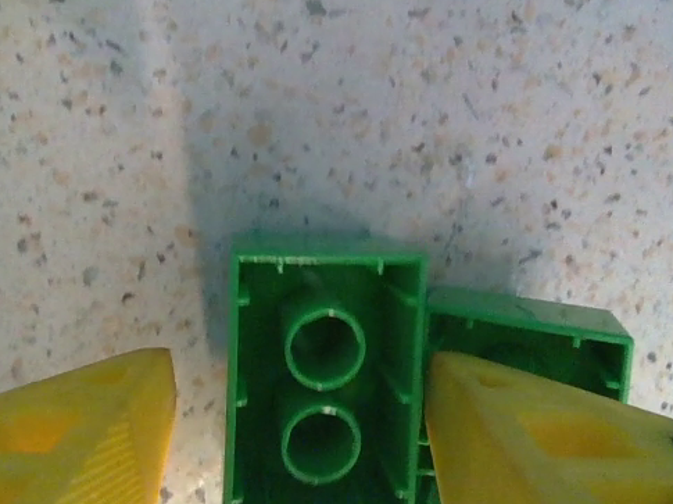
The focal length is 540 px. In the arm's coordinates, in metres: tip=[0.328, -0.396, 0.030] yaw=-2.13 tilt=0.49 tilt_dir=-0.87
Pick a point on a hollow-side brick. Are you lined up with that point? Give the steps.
Hollow-side brick: pixel (326, 397)
Where the gripper would land: (298, 379)
Offset right in the image ≈ 0.005 m
Offset up in the image ≈ -0.002 m
Image right, in the arm's axes = (cos(yaw), sin(yaw)) = (cos(-2.13), sin(-2.13)) = (-0.531, -0.848)
Image up, in the arm's axes = (-sin(yaw), cos(yaw)) = (0.848, -0.531)
Move = offset right × image right + offset up × image up = 0.005 × (-0.531, -0.848) + (-0.002) × (0.848, -0.531) = (-0.004, -0.003) m
New position = tip + move = (0.328, -0.396) + (-0.004, -0.003) = (0.324, -0.399) m
Length of the move = √((-0.004)² + (-0.003)²) = 0.005 m
Lined up (within 0.02 m)? 0.005 < 0.02, so yes
